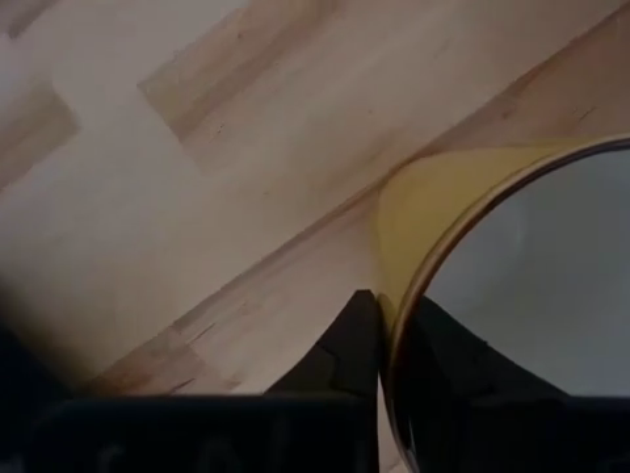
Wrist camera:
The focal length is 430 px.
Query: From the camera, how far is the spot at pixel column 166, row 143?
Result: The depth is 19.0 cm.
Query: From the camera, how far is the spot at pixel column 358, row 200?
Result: The depth is 19.4 cm.
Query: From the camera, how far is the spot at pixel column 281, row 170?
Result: The depth is 19.1 cm.
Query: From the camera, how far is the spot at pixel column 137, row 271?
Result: The depth is 20.5 cm.
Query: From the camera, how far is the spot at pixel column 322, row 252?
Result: The depth is 20.1 cm.
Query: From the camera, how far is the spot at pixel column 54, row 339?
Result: The depth is 21.5 cm.
